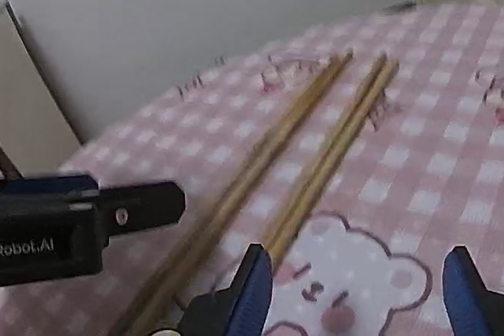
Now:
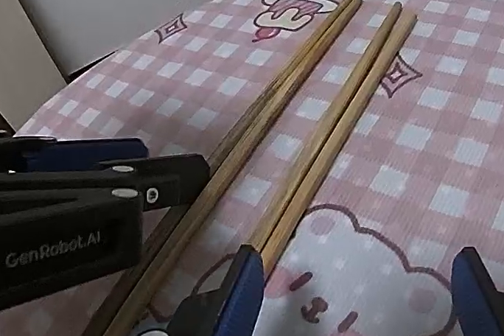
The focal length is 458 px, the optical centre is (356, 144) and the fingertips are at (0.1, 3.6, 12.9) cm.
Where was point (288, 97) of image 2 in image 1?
[290, 134]
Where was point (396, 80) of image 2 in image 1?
[381, 114]
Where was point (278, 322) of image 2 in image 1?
[283, 303]
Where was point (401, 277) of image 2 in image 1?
[384, 262]
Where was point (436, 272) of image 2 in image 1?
[413, 256]
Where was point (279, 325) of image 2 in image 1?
[284, 306]
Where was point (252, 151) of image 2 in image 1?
[260, 176]
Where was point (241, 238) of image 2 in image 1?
[251, 241]
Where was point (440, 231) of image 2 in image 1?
[416, 226]
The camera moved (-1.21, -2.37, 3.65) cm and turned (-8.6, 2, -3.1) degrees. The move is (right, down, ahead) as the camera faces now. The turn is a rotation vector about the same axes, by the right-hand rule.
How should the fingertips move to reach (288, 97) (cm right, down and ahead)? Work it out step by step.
In image 1: (290, 134)
Lens distortion: small
With the camera's turn undone = (290, 134) rotated by (8.6, -2, 3.1) degrees = (275, 60)
Shift in y = 60 − 97 = -37 px
Pixels from centre = 60 − 144 = -84 px
Depth = (focal length × move down − pixels from centre × move ahead) ÷ shift = (458 × (-2.37) − (-84) × 3.65) ÷ (-37) = (-1085.46 − (-306.6)) ÷ (-37) = -778.86 ÷ (-37) = 21.1 cm
Right of the camera = (x − centre x) × depth ÷ focal length = (288 − 356) × 21.1 ÷ 458 = -3.1 cm
Down from the camera = (y − centre y) × depth ÷ focal length = (97 − 144) × 21.1 ÷ 458 = -2.2 cm
Offset = (right, down, depth) − fingertips = (-3.1, -2.2, 21.1) − (0.1, 3.6, 12.9) = (-3.2, -5.8, 8.2) cm
Is that point where the fingertips would close? no
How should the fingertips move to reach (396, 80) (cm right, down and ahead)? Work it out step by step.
In image 1: (381, 114)
Lens distortion: small
With the camera's turn undone = (381, 114) rotated by (8.6, -2, 3.1) degrees = (369, 45)
Shift in y = 45 − 80 = -35 px
Pixels from centre = 45 − 144 = -99 px
Depth = (focal length × move down − pixels from centre × move ahead) ÷ shift = (458 × (-2.37) − (-99) × 3.65) ÷ (-35) = (-1085.46 − (-361.35)) ÷ (-35) = -724.11 ÷ (-35) = 20.7 cm
Right of the camera = (x − centre x) × depth ÷ focal length = (396 − 356) × 20.7 ÷ 458 = 1.8 cm
Down from the camera = (y − centre y) × depth ÷ focal length = (80 − 144) × 20.7 ÷ 458 = -2.9 cm
Offset = (right, down, depth) − fingertips = (1.8, -2.9, 20.7) − (0.1, 3.6, 12.9) = (1.7, -6.5, 7.8) cm
Is that point where the fingertips would close? no
